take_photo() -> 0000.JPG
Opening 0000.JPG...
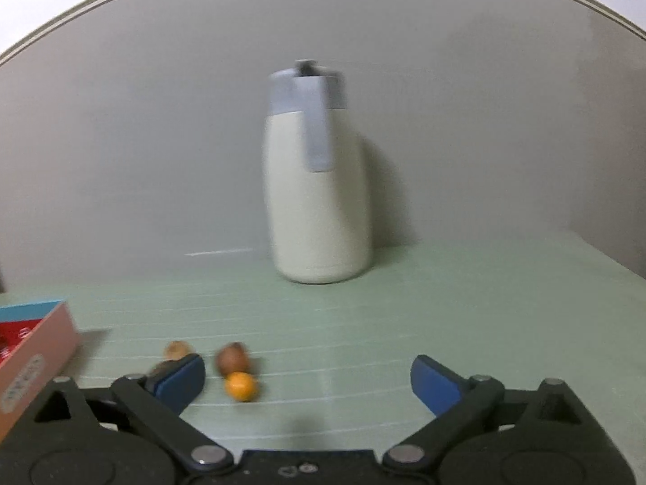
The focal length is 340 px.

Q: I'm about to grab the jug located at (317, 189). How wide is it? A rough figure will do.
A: Roughly 13 cm.
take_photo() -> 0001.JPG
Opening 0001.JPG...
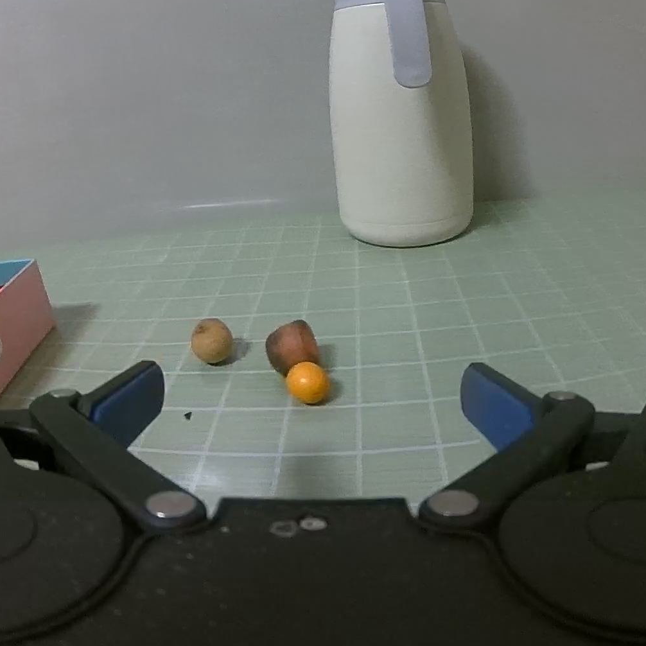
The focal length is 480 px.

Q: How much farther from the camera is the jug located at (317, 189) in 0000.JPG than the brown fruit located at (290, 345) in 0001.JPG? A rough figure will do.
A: 12 cm.
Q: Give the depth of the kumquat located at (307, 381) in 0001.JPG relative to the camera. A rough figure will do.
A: Roughly 24 cm.
